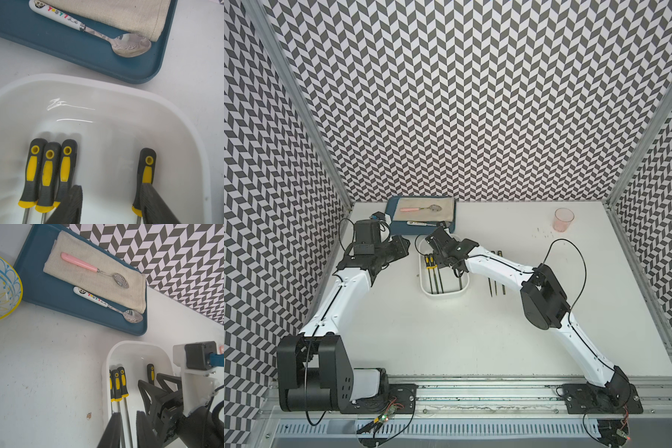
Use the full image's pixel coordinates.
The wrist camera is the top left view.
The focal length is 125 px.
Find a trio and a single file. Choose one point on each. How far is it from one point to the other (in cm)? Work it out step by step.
Trio: pixel (47, 170), depth ~ 12.6 cm
Single file: pixel (146, 167), depth ~ 13.2 cm
Offset across the image ~ 10.1 cm
Depth offset = 13.2 - 12.6 = 0.6 cm
Straight-line distance = sqrt(offset across the image**2 + depth offset**2) = sqrt(10.1**2 + 0.6**2) = 10.1 cm
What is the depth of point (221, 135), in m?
0.167
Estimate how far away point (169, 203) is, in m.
0.131
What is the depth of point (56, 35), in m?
0.183
